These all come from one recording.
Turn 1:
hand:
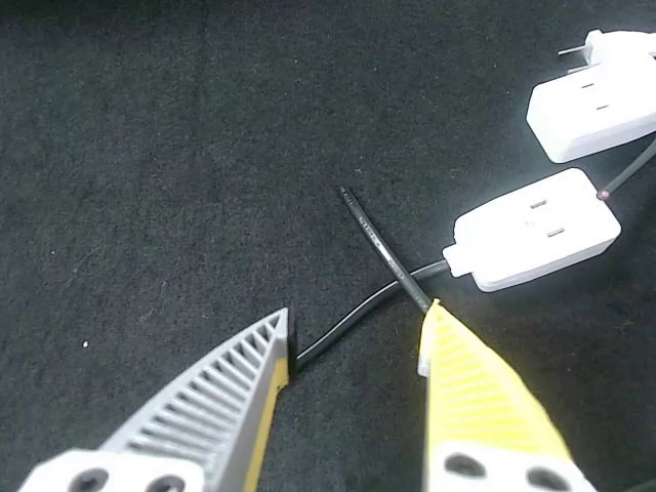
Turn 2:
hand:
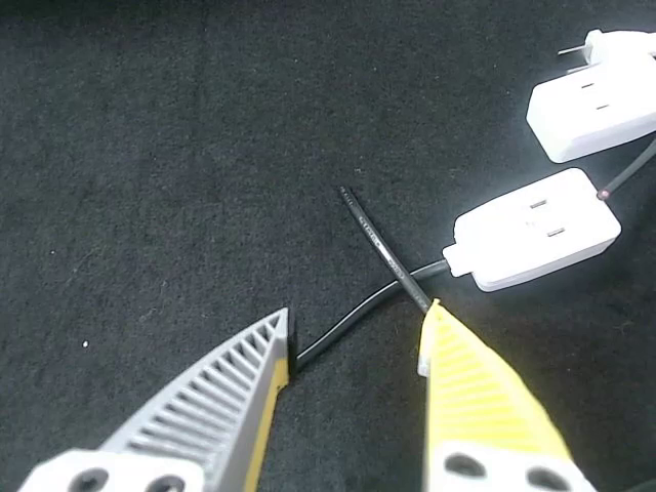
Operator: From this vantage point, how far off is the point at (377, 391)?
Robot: approximately 16.9cm
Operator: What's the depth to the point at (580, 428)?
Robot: approximately 15.4cm
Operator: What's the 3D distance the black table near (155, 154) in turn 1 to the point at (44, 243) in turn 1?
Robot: approximately 6.5cm
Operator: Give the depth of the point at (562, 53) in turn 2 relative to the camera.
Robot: approximately 21.3cm
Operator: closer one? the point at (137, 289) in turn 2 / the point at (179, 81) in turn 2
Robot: the point at (137, 289) in turn 2
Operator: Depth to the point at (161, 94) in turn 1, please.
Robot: approximately 24.3cm
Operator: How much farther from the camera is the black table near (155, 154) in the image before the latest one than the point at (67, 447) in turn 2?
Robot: 5.0cm
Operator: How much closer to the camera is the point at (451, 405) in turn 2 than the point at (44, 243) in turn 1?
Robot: 12.3cm
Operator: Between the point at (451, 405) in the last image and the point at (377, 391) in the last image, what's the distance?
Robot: approximately 7.7cm
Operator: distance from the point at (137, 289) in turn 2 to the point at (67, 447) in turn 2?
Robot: approximately 6.5cm
